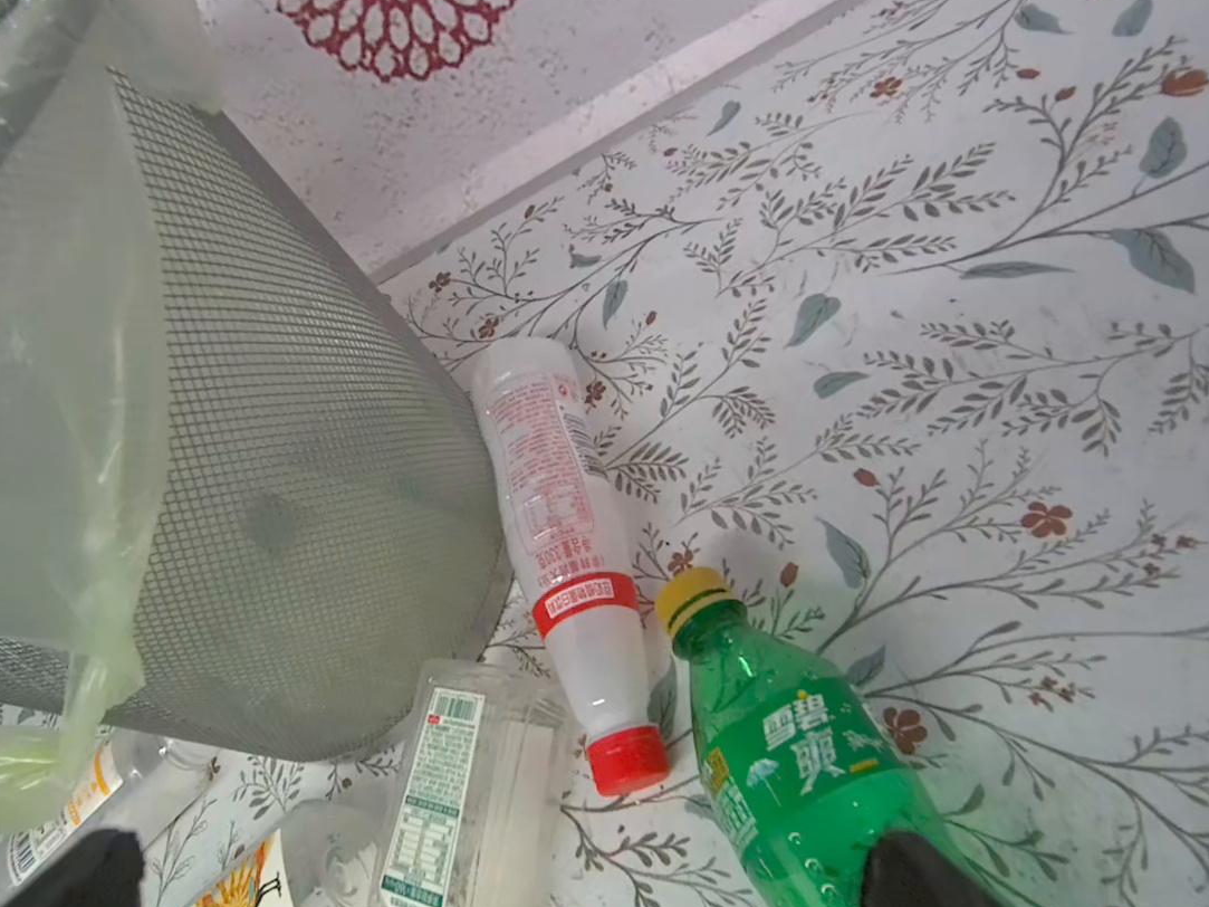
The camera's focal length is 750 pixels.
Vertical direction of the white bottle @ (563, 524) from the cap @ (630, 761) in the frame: up
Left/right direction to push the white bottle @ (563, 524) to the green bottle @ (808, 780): right.
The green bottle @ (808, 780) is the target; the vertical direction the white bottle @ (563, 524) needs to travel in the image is down.
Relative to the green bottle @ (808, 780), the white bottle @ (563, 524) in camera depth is farther.
